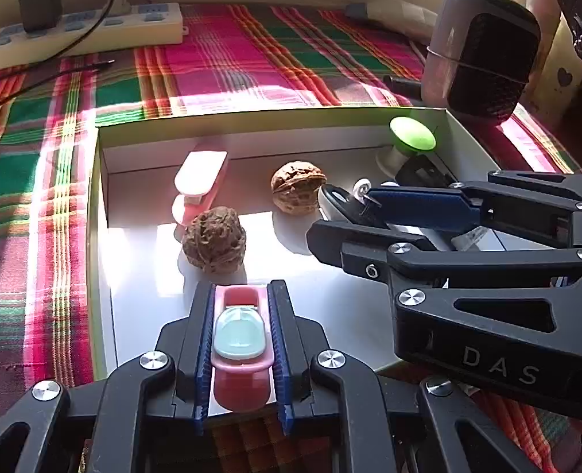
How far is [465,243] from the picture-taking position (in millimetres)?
191

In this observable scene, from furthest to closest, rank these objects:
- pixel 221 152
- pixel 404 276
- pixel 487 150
pixel 487 150 → pixel 221 152 → pixel 404 276

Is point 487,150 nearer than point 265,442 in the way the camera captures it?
No

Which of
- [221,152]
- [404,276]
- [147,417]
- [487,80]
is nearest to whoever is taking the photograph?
[147,417]

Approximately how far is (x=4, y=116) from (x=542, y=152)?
1.748 ft

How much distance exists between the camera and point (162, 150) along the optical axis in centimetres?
18.1

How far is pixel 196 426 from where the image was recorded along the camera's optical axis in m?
0.068

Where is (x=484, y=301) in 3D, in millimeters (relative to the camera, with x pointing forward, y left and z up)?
(79, -49, -17)

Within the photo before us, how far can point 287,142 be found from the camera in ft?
0.692

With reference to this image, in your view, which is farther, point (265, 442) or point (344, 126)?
point (344, 126)

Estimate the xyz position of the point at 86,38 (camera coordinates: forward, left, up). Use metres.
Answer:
(0.257, 0.191, 0.188)

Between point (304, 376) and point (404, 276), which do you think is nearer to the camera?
point (304, 376)

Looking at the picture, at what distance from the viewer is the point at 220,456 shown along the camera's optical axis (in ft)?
0.375

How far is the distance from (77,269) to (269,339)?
0.106 metres

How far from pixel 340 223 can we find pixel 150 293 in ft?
0.284

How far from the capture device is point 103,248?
0.139 meters

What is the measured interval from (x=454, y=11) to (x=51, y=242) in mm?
330

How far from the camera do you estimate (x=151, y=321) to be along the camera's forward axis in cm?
13.8

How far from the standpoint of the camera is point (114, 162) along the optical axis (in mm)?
174

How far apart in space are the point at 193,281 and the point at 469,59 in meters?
0.276

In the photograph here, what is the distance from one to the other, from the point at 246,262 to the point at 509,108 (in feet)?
0.998

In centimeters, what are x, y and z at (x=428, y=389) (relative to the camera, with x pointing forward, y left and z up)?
(7.3, -3.3, -3.6)

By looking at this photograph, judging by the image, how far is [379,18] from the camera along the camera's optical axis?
1.381ft
